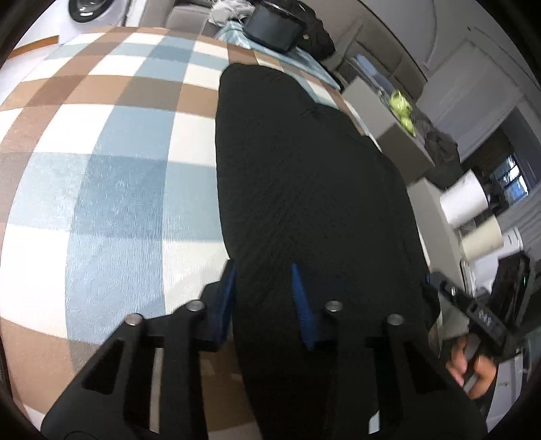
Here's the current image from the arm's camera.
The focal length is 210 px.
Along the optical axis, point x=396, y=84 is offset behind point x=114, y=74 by 218.8 centimeters.
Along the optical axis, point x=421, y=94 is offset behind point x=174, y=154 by 238.9 centimeters.
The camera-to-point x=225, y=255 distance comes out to 14.6 centimeters.
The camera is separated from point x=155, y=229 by 12.8 centimeters.
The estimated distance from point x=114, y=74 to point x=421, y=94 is 445.3 centimeters.
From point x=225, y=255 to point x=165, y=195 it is 6.4 centimeters.
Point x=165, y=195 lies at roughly 14.3 centimeters from the camera.
